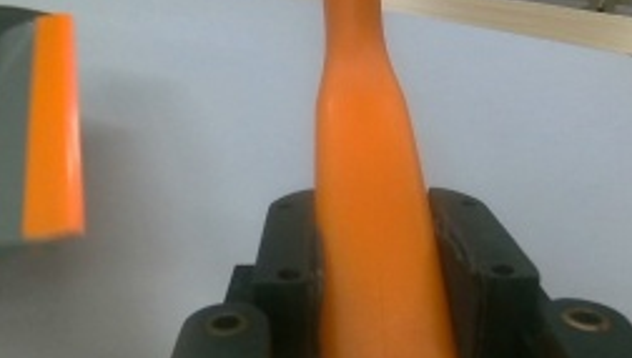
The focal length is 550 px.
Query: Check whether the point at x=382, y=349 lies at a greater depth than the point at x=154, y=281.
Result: no
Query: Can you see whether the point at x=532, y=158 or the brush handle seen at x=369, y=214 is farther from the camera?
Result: the point at x=532, y=158
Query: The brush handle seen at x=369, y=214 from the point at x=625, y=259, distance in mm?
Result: 159 millimeters
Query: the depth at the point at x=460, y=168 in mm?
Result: 259 millimeters
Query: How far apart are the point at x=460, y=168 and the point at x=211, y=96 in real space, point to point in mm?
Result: 153 millimeters
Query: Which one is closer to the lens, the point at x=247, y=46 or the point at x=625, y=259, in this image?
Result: the point at x=625, y=259
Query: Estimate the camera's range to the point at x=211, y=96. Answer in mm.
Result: 326 millimeters
